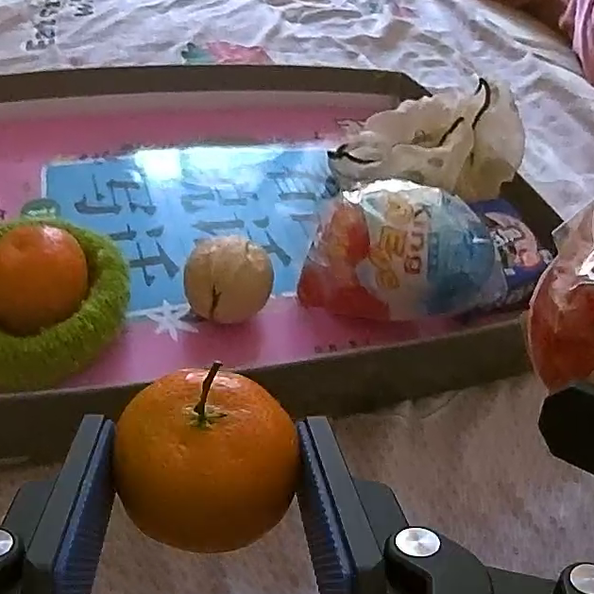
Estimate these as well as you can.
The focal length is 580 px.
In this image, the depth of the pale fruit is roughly 8.1 in.
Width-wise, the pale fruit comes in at 1.3 in.
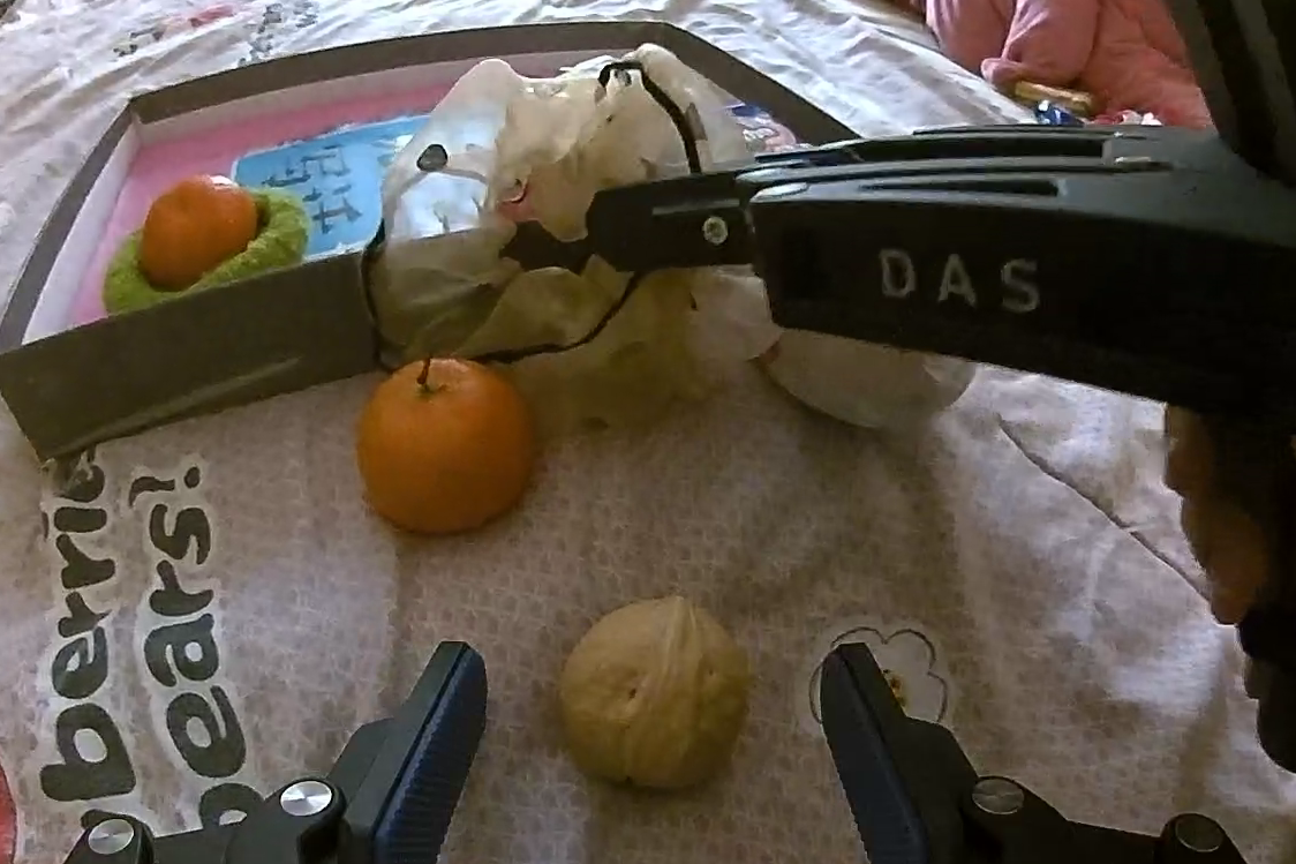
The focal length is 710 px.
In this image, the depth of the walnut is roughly 4.4 in.
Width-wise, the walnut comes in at 1.3 in.
